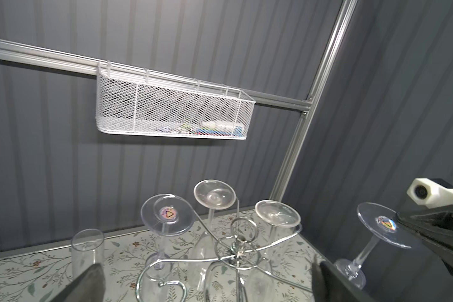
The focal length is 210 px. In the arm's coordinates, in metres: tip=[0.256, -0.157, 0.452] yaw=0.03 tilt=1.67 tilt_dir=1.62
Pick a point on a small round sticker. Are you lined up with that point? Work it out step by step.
Small round sticker: pixel (385, 221)
Spot straight below the gripper: below the picture
Gap right in the picture ~ 0.249 m
Gap up in the picture ~ 0.160 m
Picture right, in the arm's axes = (cos(yaw), sin(yaw)) = (cos(0.03), sin(0.03)) = (1.000, 0.030)
Picture up, in the arm's axes = (-sin(yaw), cos(yaw)) = (-0.030, 1.000)
Move = gap right * picture right + gap up * picture up = 0.249 * (1.000, 0.030) + 0.160 * (-0.030, 1.000) = (0.244, 0.167) m
Goal = tip + move = (0.256, -0.157) + (0.244, 0.167) = (0.500, 0.010) m
Distance to move = sqrt(0.244**2 + 0.167**2) = 0.296 m
Lined up (within 0.02 m)? 0.296 >= 0.02, so no
